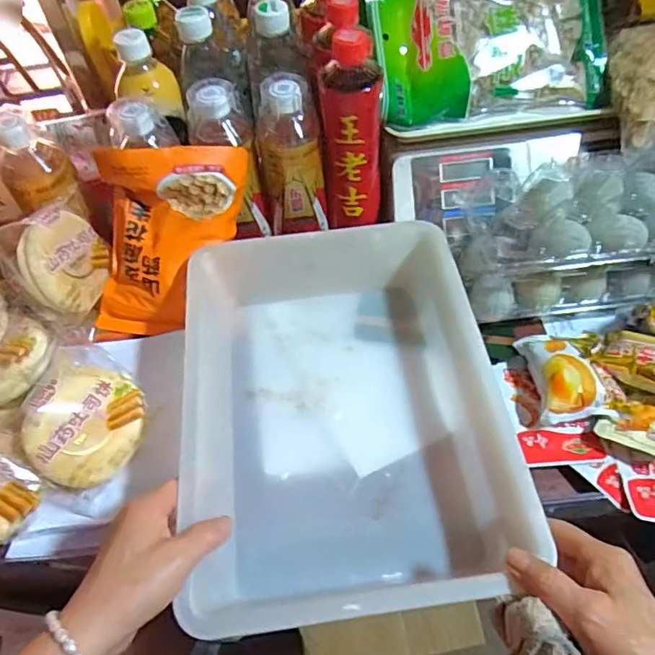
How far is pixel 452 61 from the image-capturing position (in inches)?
21.53

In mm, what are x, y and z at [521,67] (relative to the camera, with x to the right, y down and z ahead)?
(210, -282, 556)

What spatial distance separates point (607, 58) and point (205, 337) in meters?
0.533

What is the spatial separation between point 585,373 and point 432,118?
1.035 feet

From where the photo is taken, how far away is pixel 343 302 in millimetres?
546

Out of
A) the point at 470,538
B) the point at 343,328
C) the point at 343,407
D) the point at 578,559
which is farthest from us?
the point at 343,328

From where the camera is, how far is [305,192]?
560mm

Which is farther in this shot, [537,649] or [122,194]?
[122,194]

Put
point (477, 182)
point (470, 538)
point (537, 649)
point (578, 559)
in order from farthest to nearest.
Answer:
point (477, 182) → point (470, 538) → point (578, 559) → point (537, 649)

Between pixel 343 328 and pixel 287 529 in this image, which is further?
pixel 343 328

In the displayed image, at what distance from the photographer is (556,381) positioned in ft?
1.499

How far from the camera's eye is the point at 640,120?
53.4cm

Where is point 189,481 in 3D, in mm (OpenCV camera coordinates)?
(-100, 112, 372)

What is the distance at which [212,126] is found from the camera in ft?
1.735

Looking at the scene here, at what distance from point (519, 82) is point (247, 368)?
16.71 inches

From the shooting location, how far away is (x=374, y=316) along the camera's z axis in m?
0.541

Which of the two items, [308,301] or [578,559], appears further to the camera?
[308,301]

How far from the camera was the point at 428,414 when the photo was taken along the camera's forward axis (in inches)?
19.31

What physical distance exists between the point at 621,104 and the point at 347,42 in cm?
31.0

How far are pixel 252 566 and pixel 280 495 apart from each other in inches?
2.29

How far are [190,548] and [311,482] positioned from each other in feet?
0.432

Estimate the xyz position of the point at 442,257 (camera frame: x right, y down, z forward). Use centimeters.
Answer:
(11.0, -6.7, 49.0)

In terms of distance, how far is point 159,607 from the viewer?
1.023 feet
